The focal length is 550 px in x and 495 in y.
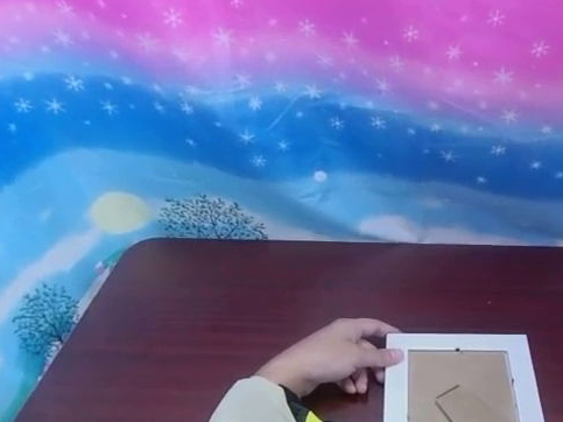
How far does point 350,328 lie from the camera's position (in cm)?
53.8

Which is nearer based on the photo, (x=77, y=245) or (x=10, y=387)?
(x=10, y=387)

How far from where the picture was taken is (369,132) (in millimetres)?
610

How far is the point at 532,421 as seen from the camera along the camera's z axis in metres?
0.455

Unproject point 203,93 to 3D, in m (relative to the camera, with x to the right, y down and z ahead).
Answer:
(-0.074, -0.128, 0.581)

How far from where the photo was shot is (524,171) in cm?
57.0

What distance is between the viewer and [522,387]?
1.588ft

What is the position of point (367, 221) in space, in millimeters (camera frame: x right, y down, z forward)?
(110, 14, 699)

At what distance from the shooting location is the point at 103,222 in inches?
29.38

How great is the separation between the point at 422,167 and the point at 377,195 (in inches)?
3.07

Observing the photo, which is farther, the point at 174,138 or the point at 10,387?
the point at 174,138

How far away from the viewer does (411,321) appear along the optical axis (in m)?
0.579

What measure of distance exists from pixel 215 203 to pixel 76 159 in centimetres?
16.6

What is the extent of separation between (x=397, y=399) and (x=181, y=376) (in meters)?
0.227

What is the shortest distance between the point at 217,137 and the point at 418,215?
267mm

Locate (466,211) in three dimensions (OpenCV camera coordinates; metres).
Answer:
(0.231, 0.000, 0.666)

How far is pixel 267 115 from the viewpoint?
0.613 meters

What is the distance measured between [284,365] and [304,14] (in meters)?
0.371

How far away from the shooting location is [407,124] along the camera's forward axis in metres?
0.574

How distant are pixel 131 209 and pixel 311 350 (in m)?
0.376
